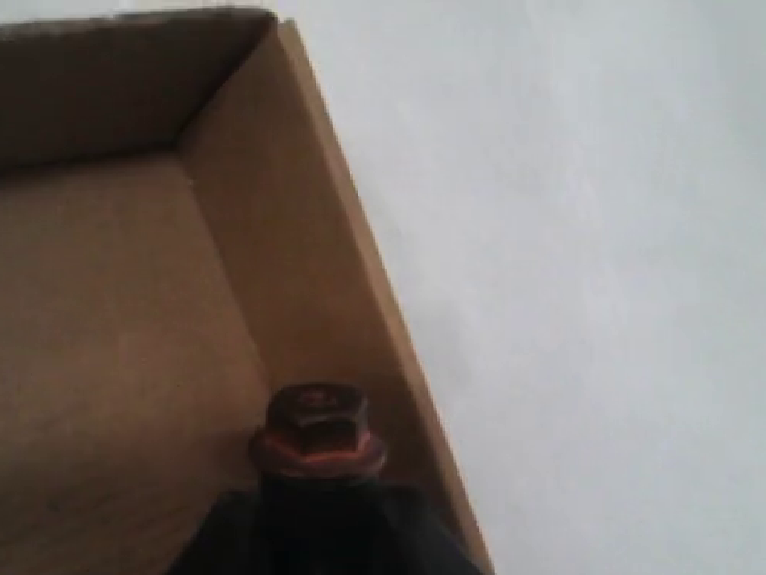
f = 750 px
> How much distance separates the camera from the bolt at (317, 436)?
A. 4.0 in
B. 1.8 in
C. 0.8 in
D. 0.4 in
A
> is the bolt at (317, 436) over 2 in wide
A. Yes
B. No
B
